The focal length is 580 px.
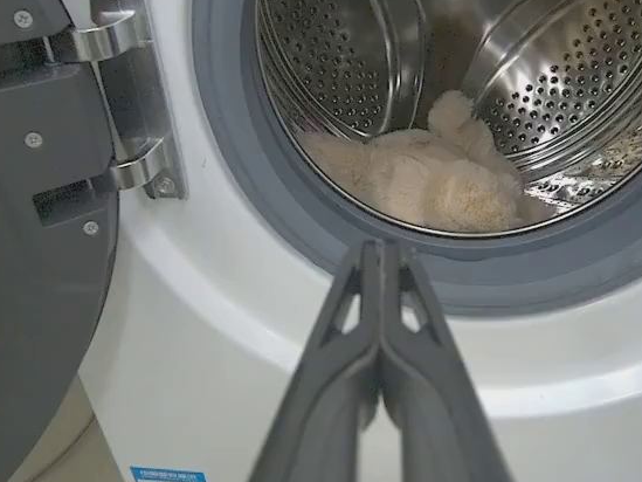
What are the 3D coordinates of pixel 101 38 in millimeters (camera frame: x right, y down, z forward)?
(-114, -105, 308)

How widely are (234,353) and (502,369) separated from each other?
0.199 m

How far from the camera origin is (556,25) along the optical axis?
0.621 m

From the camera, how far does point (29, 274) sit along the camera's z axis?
0.327 metres

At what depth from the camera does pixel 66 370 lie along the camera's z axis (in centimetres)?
36.2

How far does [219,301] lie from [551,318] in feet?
0.780

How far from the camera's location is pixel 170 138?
364 mm

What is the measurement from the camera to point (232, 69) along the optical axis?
13.26 inches

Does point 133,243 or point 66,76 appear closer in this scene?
point 66,76

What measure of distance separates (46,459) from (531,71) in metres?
0.749

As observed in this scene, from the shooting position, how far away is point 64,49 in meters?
0.304

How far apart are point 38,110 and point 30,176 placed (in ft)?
0.111

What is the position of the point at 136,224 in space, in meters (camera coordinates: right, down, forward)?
(-0.122, -0.011, 0.395)

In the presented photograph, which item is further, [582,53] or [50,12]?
[582,53]

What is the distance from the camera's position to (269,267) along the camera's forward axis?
412mm

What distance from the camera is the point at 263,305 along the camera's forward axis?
1.413 ft

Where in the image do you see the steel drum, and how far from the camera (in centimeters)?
(560,50), 63.7 centimeters

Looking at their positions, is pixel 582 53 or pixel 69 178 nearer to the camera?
pixel 69 178
